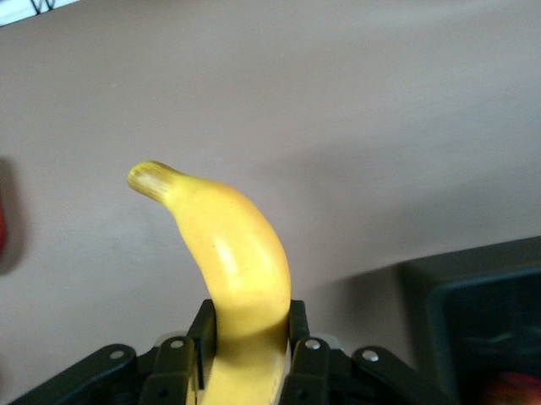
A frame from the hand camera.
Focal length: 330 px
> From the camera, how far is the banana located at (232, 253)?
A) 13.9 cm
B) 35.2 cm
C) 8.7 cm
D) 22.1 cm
A) 13.9 cm
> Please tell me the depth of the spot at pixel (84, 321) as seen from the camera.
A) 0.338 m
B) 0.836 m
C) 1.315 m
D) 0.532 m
A) 0.338 m
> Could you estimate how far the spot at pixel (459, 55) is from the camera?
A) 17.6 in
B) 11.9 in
B) 11.9 in
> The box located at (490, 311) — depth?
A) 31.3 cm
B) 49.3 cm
A) 31.3 cm
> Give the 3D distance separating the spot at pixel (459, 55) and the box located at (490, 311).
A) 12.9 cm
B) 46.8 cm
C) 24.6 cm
C) 24.6 cm
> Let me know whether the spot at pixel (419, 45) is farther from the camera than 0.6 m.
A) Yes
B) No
B) No
